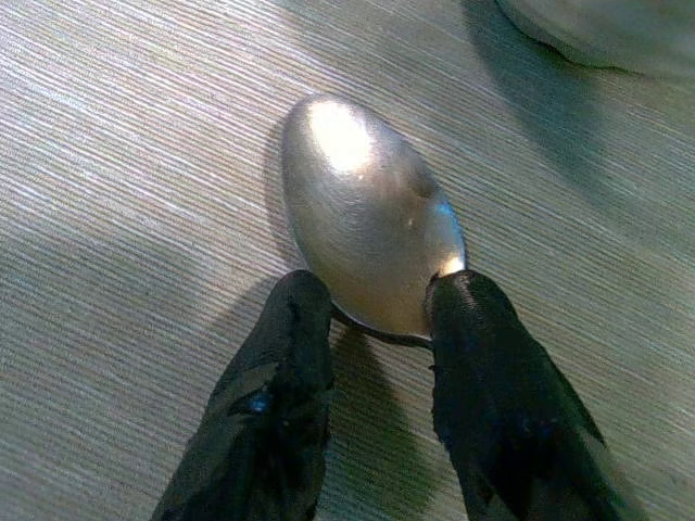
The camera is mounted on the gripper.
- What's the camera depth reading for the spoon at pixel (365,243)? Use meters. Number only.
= 0.112
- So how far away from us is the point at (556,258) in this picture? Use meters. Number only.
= 0.114
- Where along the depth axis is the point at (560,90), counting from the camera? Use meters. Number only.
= 0.128
